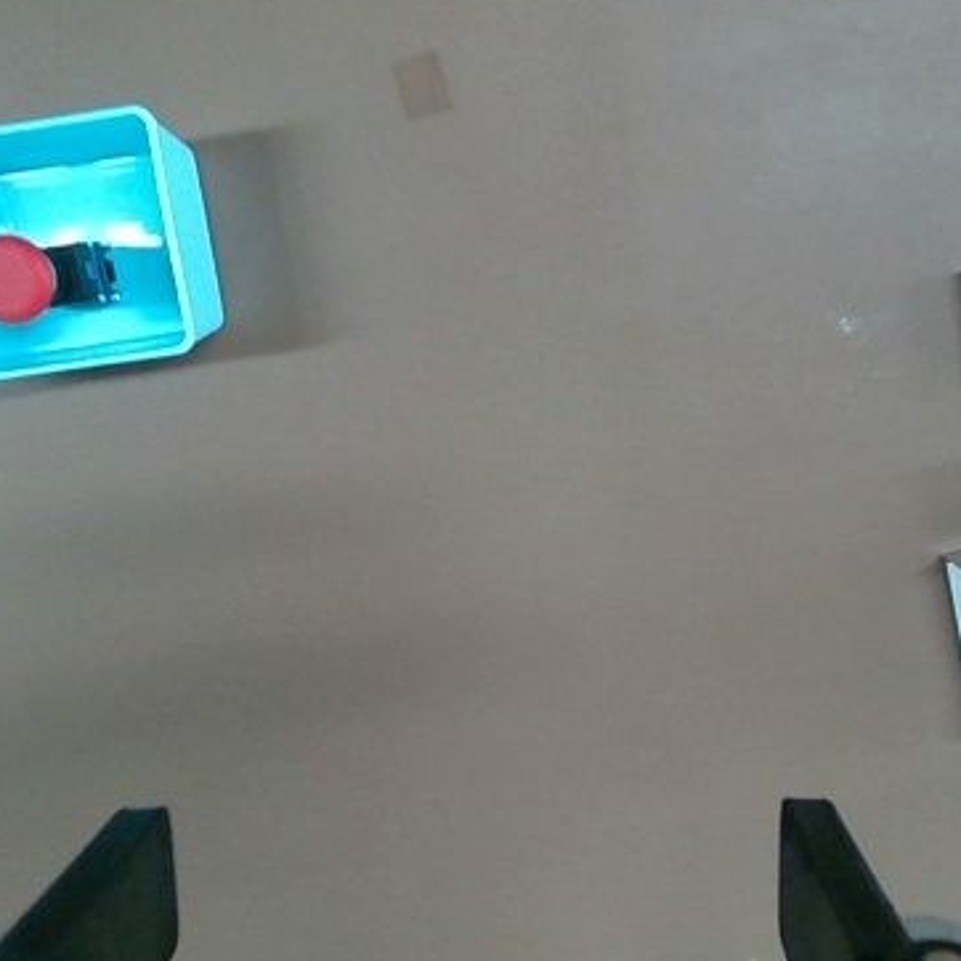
The red button at (11, 274), left or right of the fingertips, and how much? -> Should be 0.223 meters to the left.
The red button at (11, 274) — how far ahead of the fingertips along the approach axis? -> 0.291 meters along the approach axis.
